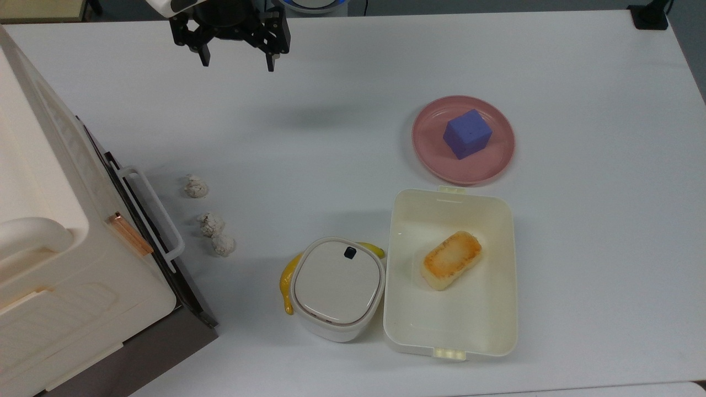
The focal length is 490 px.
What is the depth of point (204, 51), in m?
0.688
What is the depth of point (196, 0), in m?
0.528
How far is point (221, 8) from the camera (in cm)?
56.6
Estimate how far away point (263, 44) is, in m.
0.657
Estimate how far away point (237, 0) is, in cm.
56.7
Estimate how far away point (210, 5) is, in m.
0.561
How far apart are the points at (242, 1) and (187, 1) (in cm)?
7.2
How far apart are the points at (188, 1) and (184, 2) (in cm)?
0.5
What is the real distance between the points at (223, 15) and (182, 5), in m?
0.061
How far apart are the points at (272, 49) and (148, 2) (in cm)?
18.6
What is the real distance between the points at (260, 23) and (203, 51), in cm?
10.7
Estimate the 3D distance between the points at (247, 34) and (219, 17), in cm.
6.0
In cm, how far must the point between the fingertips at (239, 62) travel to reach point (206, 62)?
4.5
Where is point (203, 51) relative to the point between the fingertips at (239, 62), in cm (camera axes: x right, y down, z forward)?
-4.3, -0.7, -3.1
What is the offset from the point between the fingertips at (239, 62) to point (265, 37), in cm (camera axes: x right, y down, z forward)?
4.5, -2.2, -4.3
